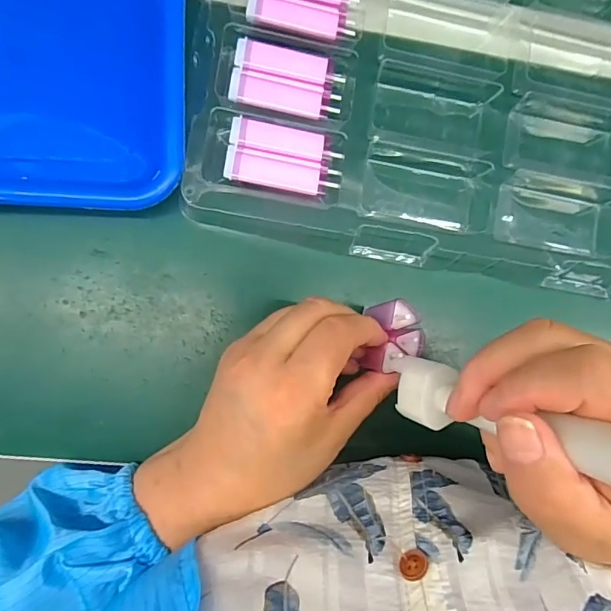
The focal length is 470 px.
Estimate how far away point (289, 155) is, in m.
0.285
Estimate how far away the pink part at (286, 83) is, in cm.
29.5
